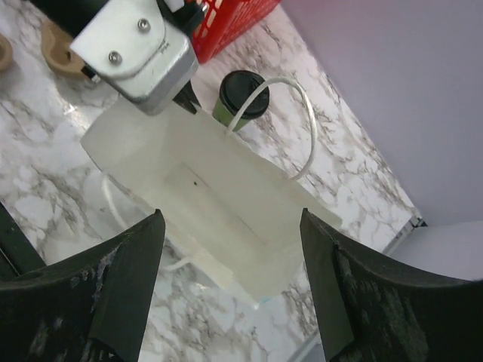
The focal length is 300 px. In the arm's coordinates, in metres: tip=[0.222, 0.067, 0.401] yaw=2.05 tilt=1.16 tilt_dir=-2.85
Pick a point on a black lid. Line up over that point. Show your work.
Black lid: pixel (238, 84)
Where the gripper would land: (152, 249)
Error right in the image ~ 0.112 m
Error up in the image ~ 0.266 m
Image right, in the arm's axes = (cos(yaw), sin(yaw)) = (cos(2.05), sin(2.05)) = (-0.461, 0.887)
Image up, in the arm's axes = (-sin(yaw), cos(yaw)) = (-0.887, -0.461)
Move = error right * image right + error up * image up = 0.112 * (-0.461, 0.887) + 0.266 * (-0.887, -0.461) = (-0.288, -0.023) m
New position = tip + move = (0.222, 0.067) + (-0.288, -0.023) = (-0.066, 0.044) m
Distance to move = sqrt((-0.288)**2 + (-0.023)**2) = 0.289 m
Lined up before moving (within 0.02 m)? 0.289 >= 0.02, so no
